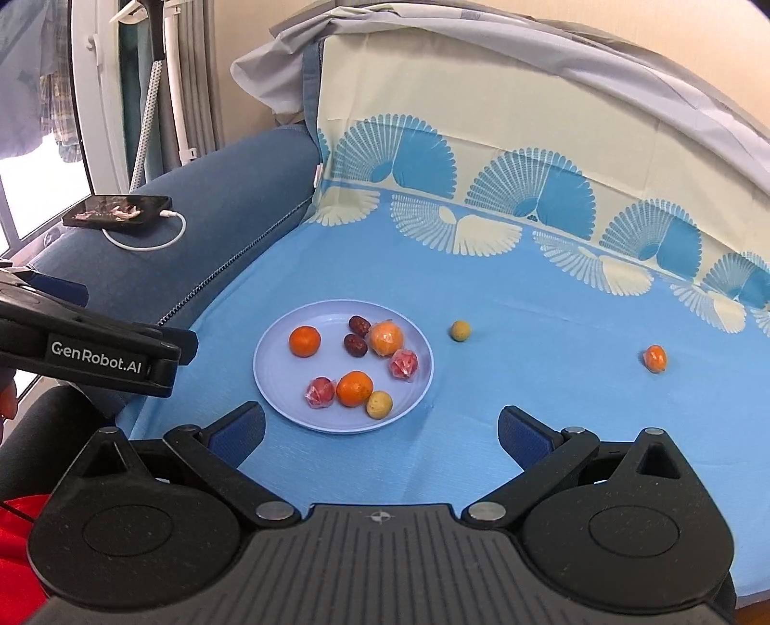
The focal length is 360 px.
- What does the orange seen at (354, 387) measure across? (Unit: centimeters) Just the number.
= 3.8
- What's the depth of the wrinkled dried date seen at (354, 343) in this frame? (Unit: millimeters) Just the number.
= 410
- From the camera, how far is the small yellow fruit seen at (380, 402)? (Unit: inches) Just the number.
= 13.5
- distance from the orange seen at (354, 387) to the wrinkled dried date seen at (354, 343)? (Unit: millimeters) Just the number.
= 76
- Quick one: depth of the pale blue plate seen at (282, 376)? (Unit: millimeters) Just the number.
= 382
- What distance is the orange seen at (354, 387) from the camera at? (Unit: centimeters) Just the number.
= 34.5
